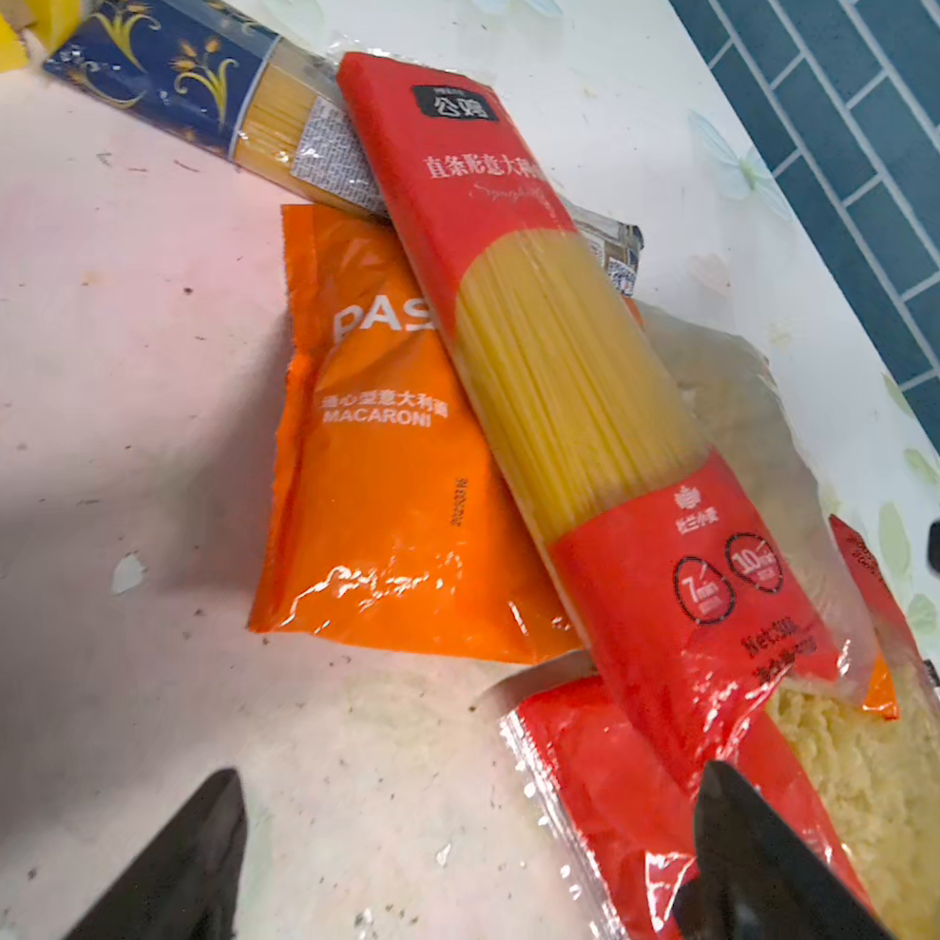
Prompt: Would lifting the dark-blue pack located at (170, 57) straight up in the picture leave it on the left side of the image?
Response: yes

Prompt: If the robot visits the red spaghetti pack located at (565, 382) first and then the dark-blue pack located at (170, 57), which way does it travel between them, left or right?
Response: left

